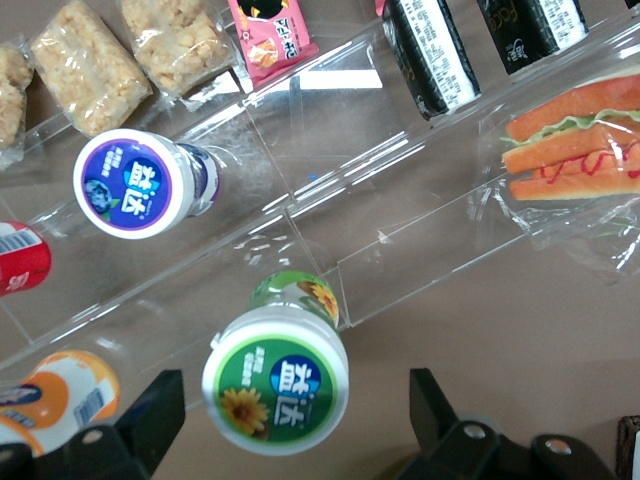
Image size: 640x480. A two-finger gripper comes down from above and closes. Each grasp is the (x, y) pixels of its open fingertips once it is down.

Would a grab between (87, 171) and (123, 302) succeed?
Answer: No

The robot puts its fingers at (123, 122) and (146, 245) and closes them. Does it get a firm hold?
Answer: Yes

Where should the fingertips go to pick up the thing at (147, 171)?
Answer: [[145, 114], [161, 248]]

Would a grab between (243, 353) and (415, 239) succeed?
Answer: No

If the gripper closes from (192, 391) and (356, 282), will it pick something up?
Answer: Yes

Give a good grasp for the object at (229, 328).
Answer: [[198, 335], [367, 372]]

